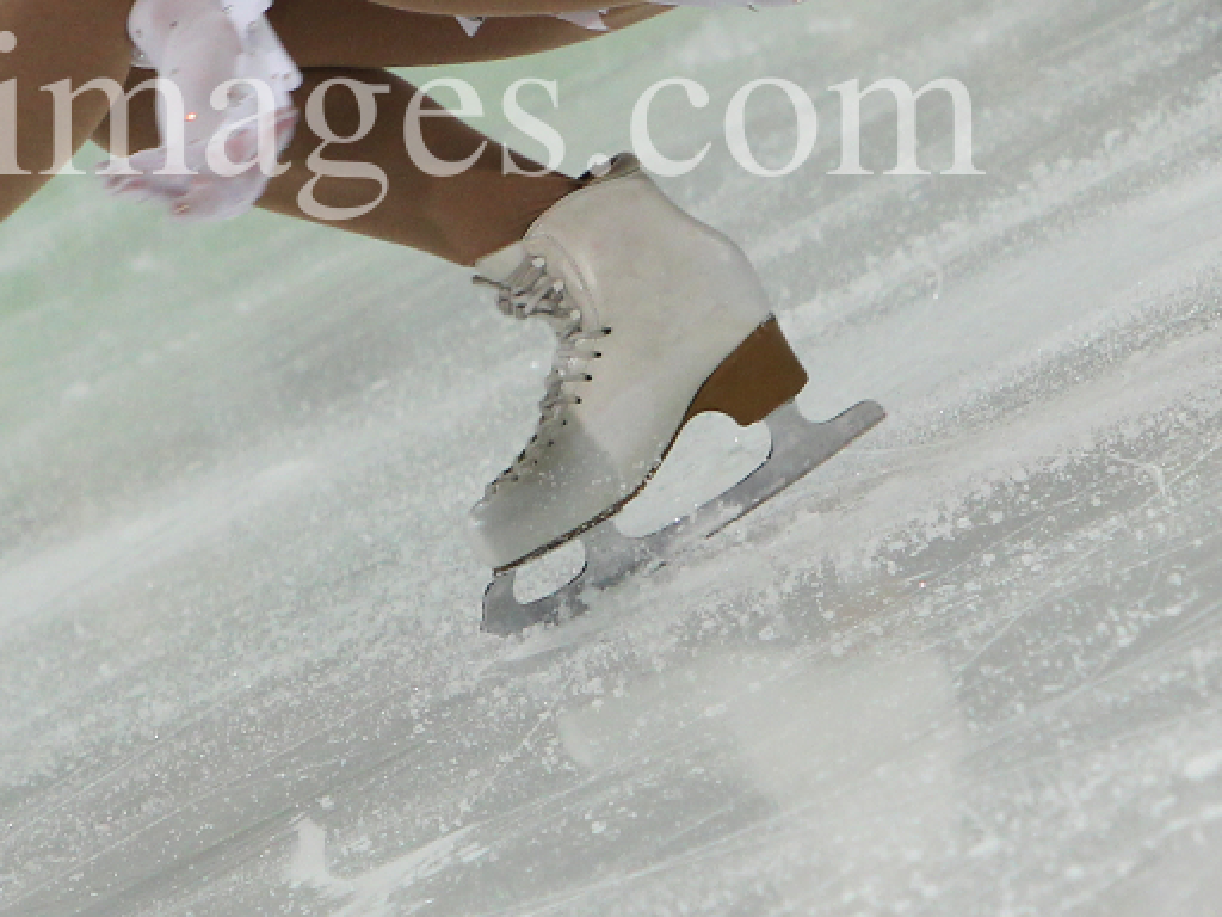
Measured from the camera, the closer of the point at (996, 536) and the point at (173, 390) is the point at (996, 536).
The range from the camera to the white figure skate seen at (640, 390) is 185 cm.
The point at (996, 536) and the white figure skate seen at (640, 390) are 22 cm apart.
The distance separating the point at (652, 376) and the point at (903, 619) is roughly 21 cm.
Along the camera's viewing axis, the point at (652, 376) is 185 cm out.
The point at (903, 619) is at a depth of 171 cm.
